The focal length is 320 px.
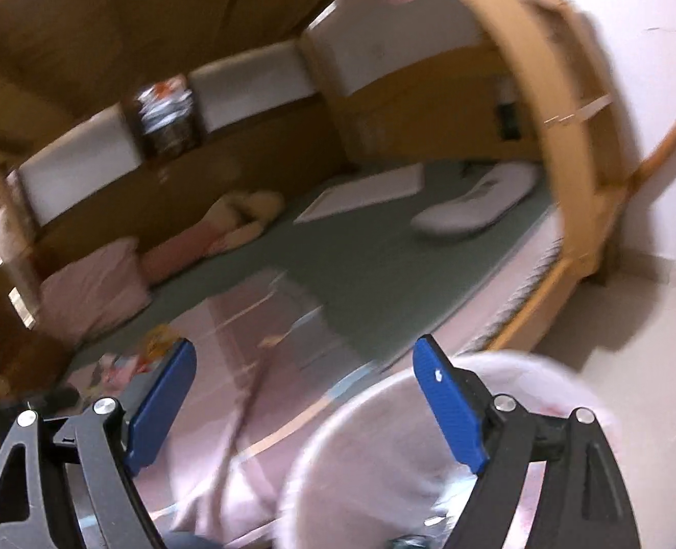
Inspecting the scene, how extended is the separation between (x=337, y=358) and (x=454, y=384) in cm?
39.4

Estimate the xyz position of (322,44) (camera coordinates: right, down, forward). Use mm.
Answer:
(-57, -1314, 1449)

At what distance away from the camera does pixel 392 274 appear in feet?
2.101

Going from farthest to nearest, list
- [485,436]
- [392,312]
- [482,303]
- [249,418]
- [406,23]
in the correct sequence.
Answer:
[406,23] > [392,312] > [482,303] > [249,418] > [485,436]

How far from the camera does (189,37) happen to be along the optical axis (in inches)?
36.74

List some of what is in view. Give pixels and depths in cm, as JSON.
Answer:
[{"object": "white-lined bin", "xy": [342, 441], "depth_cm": 26.8}]

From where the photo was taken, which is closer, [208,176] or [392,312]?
[392,312]

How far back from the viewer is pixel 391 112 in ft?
4.399

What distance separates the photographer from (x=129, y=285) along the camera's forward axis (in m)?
1.017

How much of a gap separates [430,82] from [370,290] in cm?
96.6

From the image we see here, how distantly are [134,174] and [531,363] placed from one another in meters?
1.758

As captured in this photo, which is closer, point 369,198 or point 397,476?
point 397,476

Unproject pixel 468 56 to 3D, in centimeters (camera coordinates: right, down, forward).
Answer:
(48.4, -75.1, 84.4)

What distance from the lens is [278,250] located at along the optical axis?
101.1 centimetres

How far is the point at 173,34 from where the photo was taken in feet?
2.781

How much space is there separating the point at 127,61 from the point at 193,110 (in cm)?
56.7

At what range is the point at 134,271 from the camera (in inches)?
42.25

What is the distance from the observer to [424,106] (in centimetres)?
116.3
